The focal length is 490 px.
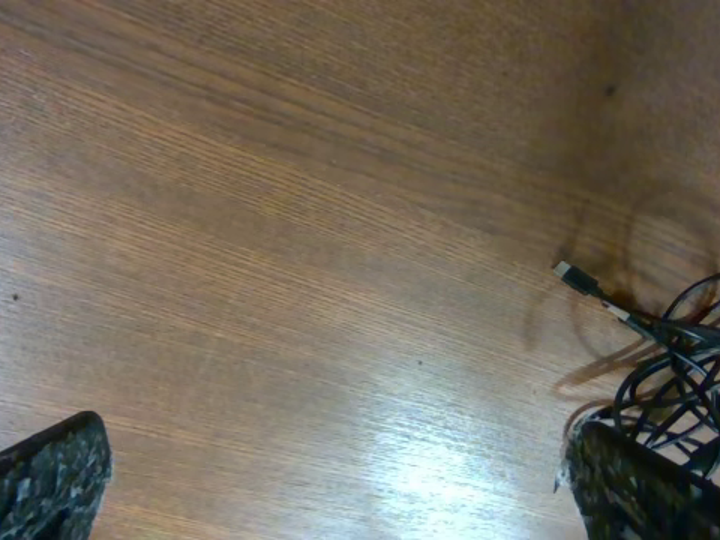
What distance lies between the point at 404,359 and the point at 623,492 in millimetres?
199

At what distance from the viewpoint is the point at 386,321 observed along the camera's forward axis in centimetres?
27.0

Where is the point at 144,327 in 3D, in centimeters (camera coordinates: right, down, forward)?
(-11.1, 3.0, 24.7)

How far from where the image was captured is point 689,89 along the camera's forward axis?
25.7 cm

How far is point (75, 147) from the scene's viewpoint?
215 mm

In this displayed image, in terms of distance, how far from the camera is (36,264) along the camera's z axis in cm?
22.8

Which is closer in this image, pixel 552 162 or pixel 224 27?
pixel 224 27

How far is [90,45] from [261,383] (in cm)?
18.1

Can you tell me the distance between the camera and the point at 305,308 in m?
0.259

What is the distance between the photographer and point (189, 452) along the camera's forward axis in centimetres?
27.5

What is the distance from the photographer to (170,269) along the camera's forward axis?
240 mm

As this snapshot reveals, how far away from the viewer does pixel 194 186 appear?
0.230m

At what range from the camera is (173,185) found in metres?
0.228

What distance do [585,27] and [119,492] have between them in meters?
0.352

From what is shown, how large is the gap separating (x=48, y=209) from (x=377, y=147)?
15.7 centimetres

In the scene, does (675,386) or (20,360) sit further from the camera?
(675,386)

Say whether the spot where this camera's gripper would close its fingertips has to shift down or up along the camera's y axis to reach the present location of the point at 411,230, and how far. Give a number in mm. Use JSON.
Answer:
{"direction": "up", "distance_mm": 55}

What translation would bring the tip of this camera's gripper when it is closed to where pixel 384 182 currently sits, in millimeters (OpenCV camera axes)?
(15, -78, 150)

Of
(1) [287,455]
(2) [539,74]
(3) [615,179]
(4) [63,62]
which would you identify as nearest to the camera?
(4) [63,62]

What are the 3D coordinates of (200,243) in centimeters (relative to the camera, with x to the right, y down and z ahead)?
(-7.9, -1.3, 23.9)

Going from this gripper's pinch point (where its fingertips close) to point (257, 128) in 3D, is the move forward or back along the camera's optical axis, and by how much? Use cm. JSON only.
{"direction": "forward", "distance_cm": 13.1}

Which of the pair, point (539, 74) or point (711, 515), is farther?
point (539, 74)

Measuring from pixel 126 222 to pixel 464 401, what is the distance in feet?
0.697

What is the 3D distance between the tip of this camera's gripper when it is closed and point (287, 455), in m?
0.210

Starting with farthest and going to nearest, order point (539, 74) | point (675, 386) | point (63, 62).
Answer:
1. point (675, 386)
2. point (539, 74)
3. point (63, 62)

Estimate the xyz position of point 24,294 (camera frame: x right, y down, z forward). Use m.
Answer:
(-0.163, 0.012, 0.232)

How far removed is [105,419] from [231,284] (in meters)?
0.104
